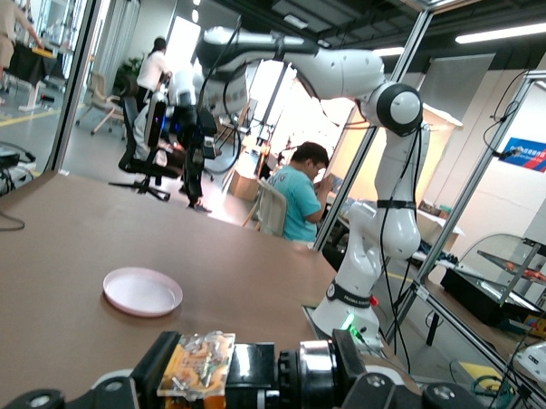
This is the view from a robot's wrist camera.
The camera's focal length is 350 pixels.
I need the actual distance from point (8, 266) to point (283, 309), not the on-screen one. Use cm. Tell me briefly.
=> Going straight from point (8, 266) to point (283, 309) covers 68.1 centimetres.
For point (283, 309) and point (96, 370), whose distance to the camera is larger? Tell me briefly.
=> Comparing point (283, 309) with point (96, 370), the object at greater depth is point (283, 309).
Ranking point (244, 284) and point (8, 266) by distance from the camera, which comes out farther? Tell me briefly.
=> Out of point (244, 284) and point (8, 266), the one further from the camera is point (244, 284).
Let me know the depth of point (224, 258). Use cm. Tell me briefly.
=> The estimated depth of point (224, 258) from the camera is 118.9 centimetres.
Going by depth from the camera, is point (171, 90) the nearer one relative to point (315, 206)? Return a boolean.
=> true
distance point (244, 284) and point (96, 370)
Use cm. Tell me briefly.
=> distance from point (244, 284) to point (96, 370) is roughly 53.2 centimetres
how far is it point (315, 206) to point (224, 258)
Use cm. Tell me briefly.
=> The direct distance between point (315, 206) and point (224, 258) works out to 99.8 centimetres.
